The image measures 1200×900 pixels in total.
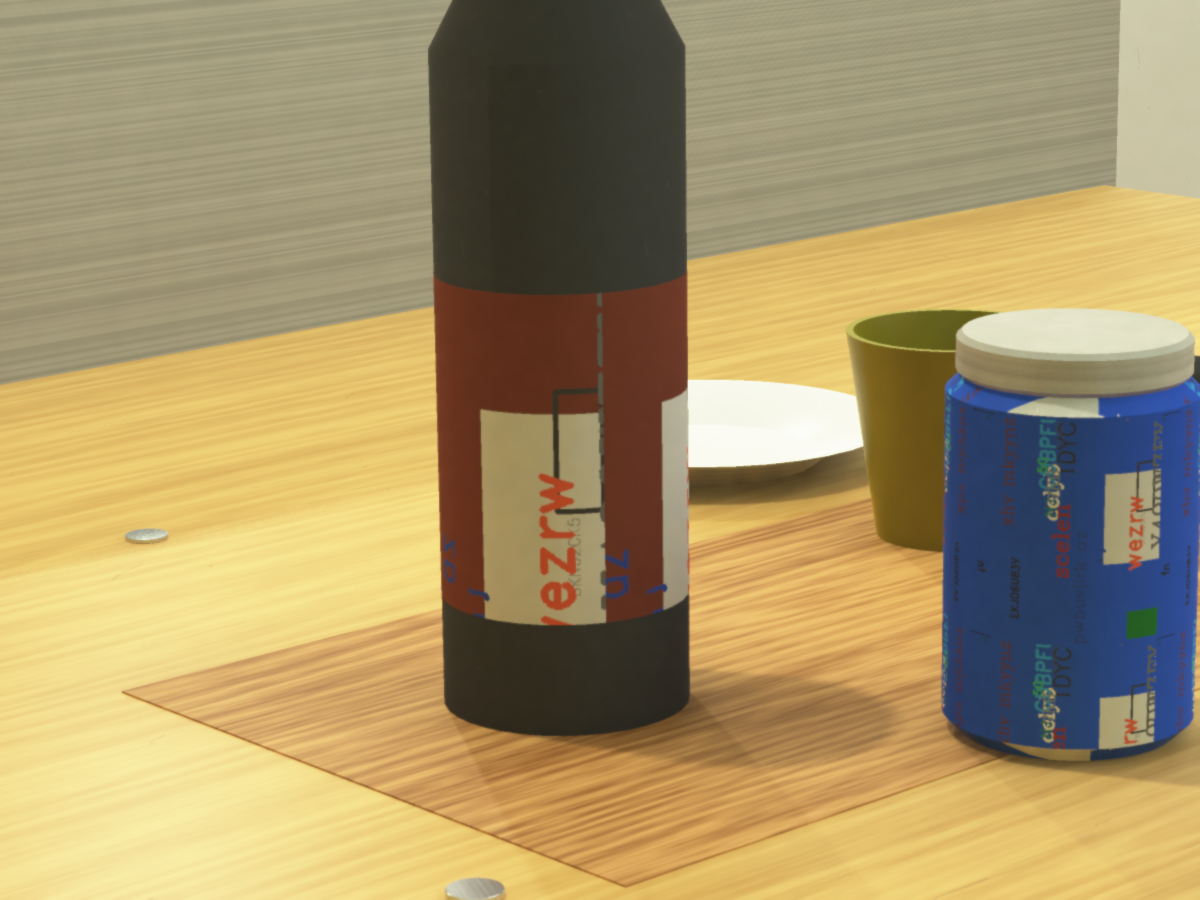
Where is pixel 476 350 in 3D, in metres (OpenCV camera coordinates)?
(-0.042, -0.034, 1.127)

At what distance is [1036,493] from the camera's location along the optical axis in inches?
43.01

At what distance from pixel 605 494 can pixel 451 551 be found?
63 mm

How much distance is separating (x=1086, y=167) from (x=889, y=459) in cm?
94.0

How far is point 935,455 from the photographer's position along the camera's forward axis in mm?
1358

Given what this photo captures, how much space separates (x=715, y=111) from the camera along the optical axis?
2.021 m

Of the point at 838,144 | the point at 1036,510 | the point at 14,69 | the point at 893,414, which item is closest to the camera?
the point at 1036,510

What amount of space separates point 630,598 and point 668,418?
6.3 centimetres

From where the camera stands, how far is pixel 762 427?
5.176 ft

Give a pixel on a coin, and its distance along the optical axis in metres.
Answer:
[146,536], 1.409 metres

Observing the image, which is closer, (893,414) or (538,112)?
(538,112)

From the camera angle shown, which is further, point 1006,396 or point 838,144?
point 838,144

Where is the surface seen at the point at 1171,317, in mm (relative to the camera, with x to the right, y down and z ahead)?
(316, -73, 1839)

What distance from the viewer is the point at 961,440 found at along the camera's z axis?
1.111 m

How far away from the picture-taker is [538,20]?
43.23 inches

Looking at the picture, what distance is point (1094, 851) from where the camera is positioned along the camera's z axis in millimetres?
1036

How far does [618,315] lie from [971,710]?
17.9cm

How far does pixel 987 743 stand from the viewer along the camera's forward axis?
1.128 m
